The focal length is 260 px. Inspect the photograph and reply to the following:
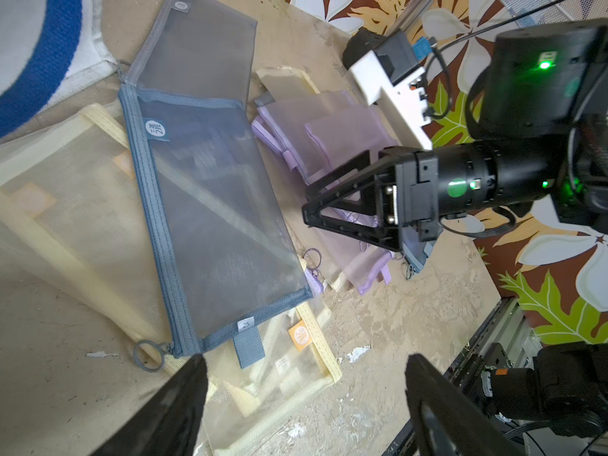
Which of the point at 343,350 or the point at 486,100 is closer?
the point at 486,100

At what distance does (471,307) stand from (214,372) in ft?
1.580

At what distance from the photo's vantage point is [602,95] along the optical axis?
16.0cm

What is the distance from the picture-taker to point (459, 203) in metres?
0.209

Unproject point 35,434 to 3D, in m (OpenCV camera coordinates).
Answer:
(-0.155, 0.112, 0.152)

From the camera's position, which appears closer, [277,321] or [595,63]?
[595,63]

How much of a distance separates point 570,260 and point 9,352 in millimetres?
829

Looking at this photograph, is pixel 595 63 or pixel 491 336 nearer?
pixel 595 63

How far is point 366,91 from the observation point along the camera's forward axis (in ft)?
0.658

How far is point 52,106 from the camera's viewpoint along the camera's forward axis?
0.222 m

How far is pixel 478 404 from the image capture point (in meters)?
0.375

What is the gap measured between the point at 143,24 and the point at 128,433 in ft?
1.290

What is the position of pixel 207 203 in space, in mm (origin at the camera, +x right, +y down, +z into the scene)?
(-89, -22, 237)

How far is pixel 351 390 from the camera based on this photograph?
0.912 feet

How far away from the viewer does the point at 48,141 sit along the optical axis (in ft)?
0.632

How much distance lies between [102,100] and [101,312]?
0.188 m

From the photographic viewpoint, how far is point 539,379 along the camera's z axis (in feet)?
1.117
